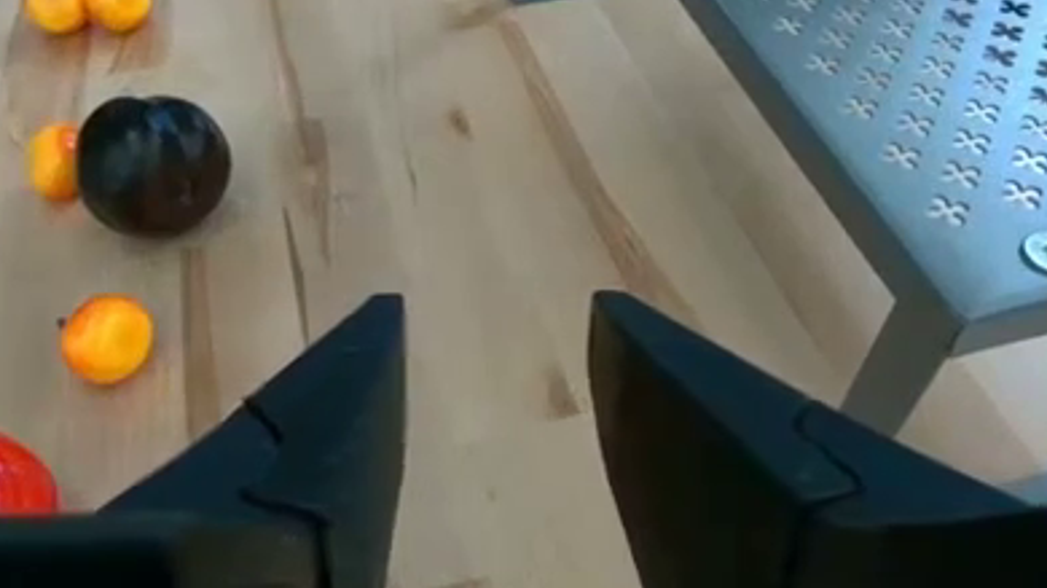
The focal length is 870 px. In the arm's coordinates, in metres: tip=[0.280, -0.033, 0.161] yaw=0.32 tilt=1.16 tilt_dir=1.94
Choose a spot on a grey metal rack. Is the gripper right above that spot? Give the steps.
Grey metal rack: at (975, 9)
Spot straight below the gripper: below the image
Offset right in the image ≈ 0.123 m
Offset up in the image ≈ 0.124 m
Image right, in the arm's axes = (cos(yaw), sin(yaw)) = (cos(0.32), sin(0.32)) = (0.949, 0.315)
Image up, in the arm's axes = (-sin(yaw), cos(yaw)) = (-0.315, 0.949)
Move = offset right × image right + offset up × image up = 0.123 × (0.949, 0.315) + 0.124 × (-0.315, 0.949) = (0.078, 0.156) m
New position = tip + move = (0.280, -0.033) + (0.078, 0.156) = (0.358, 0.123) m
Distance to move = √(0.078² + 0.156²) = 0.174 m
Lined up (within 0.02 m)? 0.174 ≥ 0.02, so no
